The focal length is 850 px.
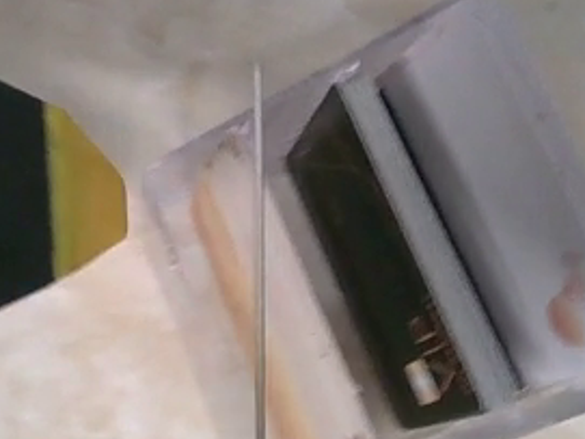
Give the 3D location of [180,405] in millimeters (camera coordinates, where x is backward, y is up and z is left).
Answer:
(-272, -60, 36)

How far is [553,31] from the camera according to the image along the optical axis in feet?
0.885

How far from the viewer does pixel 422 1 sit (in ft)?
0.914

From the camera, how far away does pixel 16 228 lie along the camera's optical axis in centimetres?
16.0

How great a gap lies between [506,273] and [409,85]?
0.050m

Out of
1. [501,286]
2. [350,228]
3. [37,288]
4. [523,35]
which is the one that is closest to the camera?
[37,288]

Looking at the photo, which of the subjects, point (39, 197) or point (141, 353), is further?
point (141, 353)

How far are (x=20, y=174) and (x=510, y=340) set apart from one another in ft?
0.377

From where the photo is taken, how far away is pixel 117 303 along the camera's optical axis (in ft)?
0.921

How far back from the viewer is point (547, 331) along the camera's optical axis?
7.68 inches

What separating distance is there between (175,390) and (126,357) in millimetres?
20

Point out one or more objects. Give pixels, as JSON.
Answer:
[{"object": "pinched card", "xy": [255, 301]}]

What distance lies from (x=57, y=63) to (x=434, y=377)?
0.175m

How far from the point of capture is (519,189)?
0.198 metres

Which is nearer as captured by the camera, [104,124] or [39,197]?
[39,197]

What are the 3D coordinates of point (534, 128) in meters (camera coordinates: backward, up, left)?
(-0.197, 0.021, -0.055)

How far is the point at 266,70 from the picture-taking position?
0.933 feet

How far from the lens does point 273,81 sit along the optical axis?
0.930 ft
